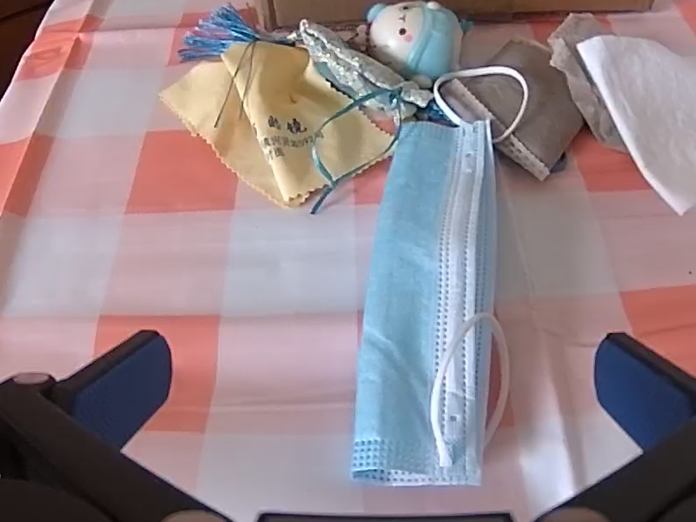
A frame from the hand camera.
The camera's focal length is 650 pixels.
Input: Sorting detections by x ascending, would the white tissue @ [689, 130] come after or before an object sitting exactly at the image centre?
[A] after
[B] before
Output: [A] after
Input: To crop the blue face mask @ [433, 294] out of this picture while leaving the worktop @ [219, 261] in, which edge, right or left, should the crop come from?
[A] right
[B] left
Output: [A] right
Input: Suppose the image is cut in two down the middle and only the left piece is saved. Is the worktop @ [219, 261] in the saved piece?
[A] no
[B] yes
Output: [B] yes
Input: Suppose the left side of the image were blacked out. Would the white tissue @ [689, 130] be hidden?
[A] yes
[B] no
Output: [B] no
